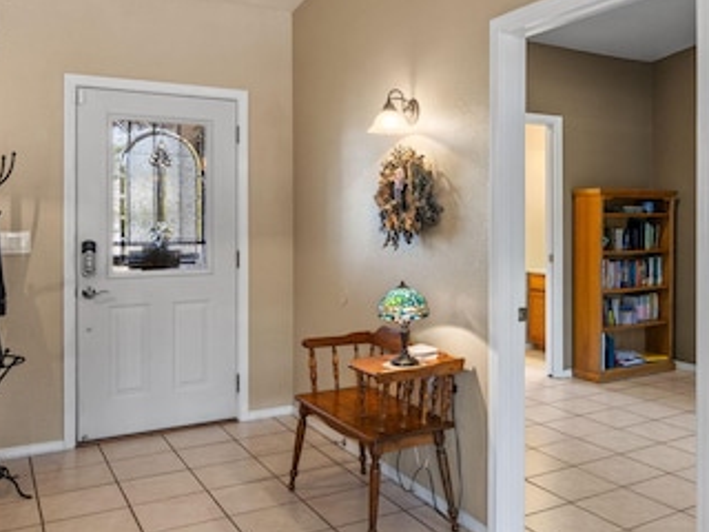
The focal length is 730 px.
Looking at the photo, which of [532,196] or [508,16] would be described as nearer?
[508,16]

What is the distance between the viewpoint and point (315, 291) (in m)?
4.66

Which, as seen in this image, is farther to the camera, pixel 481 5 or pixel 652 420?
pixel 652 420

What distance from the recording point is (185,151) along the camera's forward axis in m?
4.68

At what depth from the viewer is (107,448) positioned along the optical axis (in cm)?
449

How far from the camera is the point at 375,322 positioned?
394 cm

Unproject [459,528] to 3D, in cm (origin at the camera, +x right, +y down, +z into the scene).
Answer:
(46, 113, 316)

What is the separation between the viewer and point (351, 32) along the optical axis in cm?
411

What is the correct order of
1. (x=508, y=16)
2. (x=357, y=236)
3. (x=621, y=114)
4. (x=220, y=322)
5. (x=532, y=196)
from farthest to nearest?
(x=532, y=196)
(x=621, y=114)
(x=220, y=322)
(x=357, y=236)
(x=508, y=16)

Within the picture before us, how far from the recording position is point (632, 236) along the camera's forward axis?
5945 mm

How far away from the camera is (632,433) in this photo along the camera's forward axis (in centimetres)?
437

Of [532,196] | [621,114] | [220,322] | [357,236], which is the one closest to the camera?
[357,236]

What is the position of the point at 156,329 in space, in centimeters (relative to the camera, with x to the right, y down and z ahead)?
(-119, 38, 470)

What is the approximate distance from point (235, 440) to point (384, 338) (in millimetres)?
1464

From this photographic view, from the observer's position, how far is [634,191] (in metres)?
5.78

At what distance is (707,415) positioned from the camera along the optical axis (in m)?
2.00

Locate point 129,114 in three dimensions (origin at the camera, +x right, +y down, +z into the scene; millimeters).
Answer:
(-1314, -911, 4518)

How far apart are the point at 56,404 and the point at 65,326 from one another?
0.44m

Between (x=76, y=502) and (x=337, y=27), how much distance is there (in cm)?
284

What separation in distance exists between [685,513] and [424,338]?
1437 mm

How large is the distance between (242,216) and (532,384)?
269 cm

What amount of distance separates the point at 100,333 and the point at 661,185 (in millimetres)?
4667

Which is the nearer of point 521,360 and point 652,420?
point 521,360
